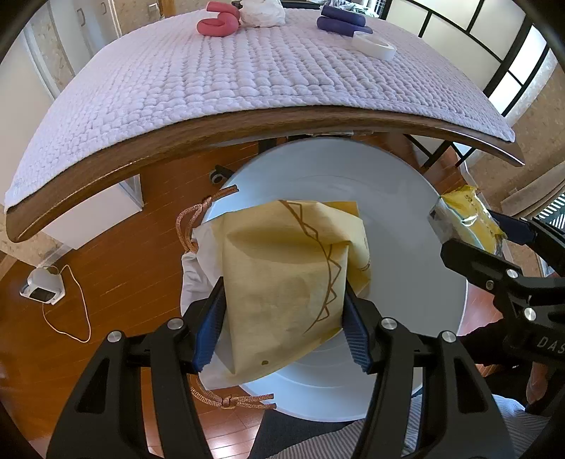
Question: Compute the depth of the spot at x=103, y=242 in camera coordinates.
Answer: Approximately 0.835 m.

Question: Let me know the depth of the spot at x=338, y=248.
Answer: I'd estimate 0.091 m.

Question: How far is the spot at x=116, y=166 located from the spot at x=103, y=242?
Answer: About 1.091 m, straight-line.

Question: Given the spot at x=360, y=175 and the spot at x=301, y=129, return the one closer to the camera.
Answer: The spot at x=301, y=129 is closest.

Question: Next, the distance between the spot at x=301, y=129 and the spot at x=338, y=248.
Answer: Roughly 0.071 m in a straight line.

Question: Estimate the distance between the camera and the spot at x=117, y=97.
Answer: About 0.111 m from the camera.

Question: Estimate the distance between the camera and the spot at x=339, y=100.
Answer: Somewhere near 0.111 m.

